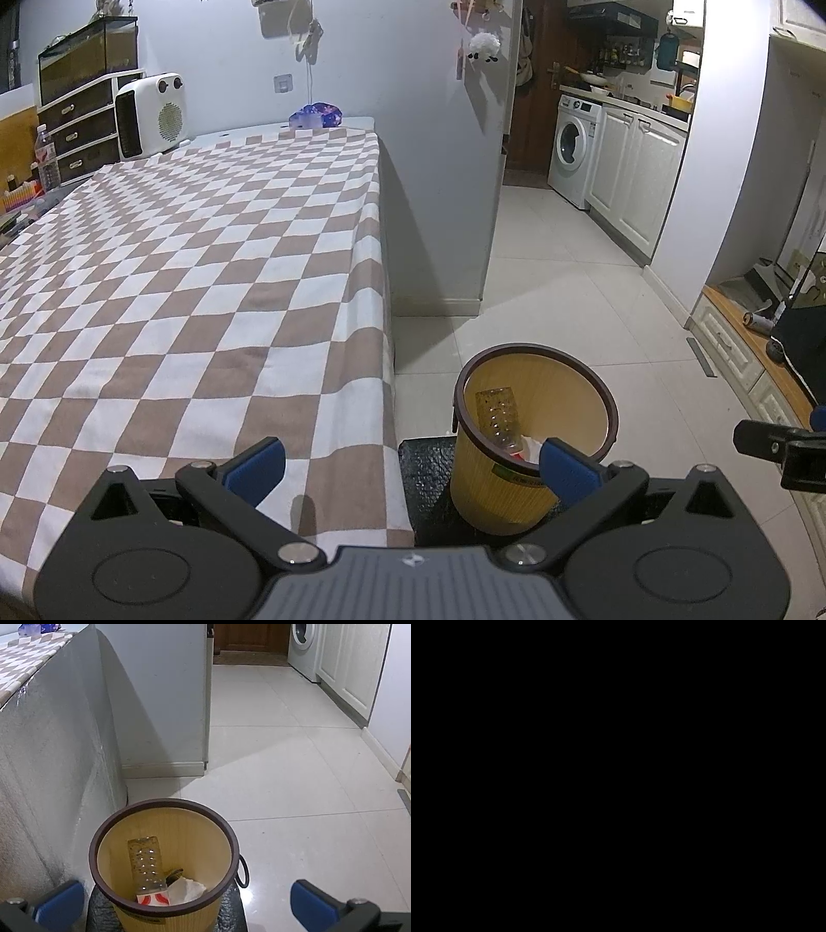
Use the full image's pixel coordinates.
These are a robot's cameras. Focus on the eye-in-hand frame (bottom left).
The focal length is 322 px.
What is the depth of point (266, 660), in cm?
290.1
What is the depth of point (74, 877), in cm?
67.4
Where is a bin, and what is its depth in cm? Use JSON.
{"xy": [164, 883], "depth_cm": 58.7}
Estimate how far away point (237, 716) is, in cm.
196.8
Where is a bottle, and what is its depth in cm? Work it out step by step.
Pixel: (145, 864)
Endpoints: (132, 875), (161, 870)
Size in the image = sqrt((161 - 132)**2 + (875 - 870)**2) = 29 px
True size ~ 5.6 cm
Depth = focal length * true size / size in the image = 322 * 5.6 / 29 = 62.2 cm
